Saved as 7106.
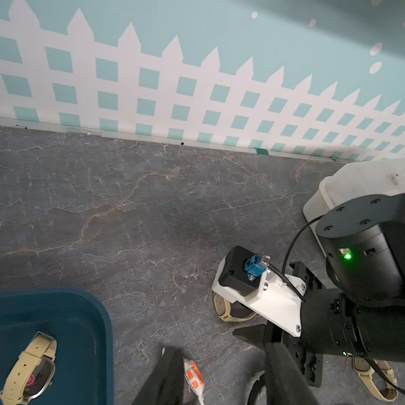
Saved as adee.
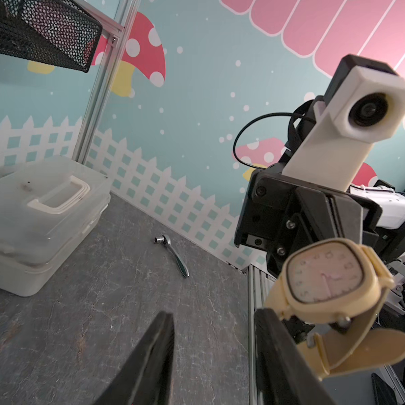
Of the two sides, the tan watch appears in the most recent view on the right.
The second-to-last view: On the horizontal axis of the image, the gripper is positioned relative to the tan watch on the right.
